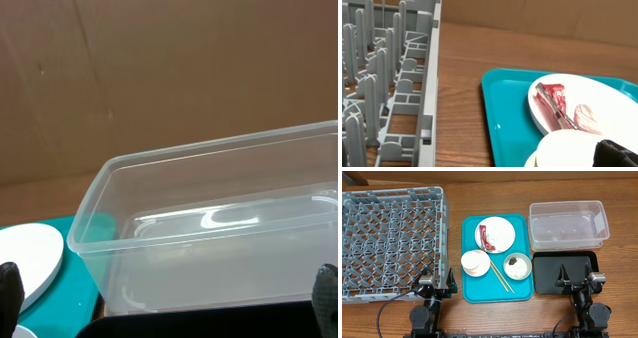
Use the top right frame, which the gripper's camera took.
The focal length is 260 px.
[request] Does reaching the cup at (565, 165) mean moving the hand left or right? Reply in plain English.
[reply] With the gripper as reference, the cup at (565, 165) sits to the right.
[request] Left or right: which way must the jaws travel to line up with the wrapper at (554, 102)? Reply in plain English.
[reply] With respect to the fingers, the wrapper at (554, 102) is located on the right.
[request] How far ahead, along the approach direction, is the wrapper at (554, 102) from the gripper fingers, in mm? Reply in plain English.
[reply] Along the gripper's pointing direction, the wrapper at (554, 102) lies ahead of the fingertips by 221 mm.
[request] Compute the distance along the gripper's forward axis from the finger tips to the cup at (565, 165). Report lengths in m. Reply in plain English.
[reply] Counting only the direction the gripper points, the cup at (565, 165) is ahead of the jaw tips by 0.068 m.
